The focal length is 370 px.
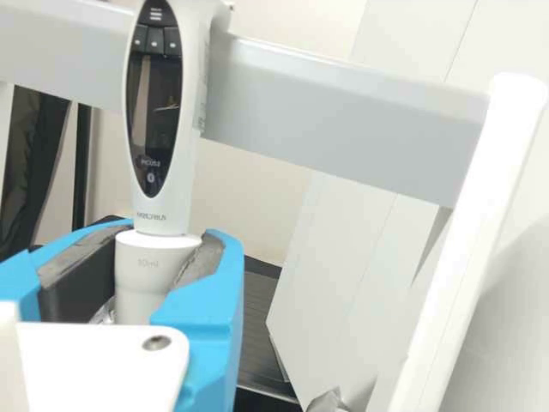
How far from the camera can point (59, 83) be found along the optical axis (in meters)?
0.20

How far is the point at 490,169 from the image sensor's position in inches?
6.43

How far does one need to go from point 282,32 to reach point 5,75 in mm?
826

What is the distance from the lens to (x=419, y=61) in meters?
0.31

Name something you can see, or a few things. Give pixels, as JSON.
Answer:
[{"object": "pipette", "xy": [164, 202]}]

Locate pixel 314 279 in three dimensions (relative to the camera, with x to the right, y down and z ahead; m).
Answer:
(0.042, 0.084, 0.427)

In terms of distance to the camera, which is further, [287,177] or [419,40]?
[287,177]

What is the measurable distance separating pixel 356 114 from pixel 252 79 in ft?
0.17

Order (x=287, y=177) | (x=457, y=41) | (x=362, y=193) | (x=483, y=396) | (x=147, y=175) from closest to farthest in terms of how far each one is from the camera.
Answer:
(x=147, y=175), (x=483, y=396), (x=457, y=41), (x=362, y=193), (x=287, y=177)

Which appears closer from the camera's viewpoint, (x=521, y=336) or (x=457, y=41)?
(x=521, y=336)

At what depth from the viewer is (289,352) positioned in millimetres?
460

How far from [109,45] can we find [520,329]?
0.27m

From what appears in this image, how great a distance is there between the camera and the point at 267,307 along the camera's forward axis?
634 mm

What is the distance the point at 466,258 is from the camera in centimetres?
16.6

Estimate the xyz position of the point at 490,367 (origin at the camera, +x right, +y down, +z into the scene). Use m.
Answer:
(0.129, 0.098, 0.229)

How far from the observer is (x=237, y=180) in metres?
1.06

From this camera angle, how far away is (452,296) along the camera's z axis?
0.550 ft
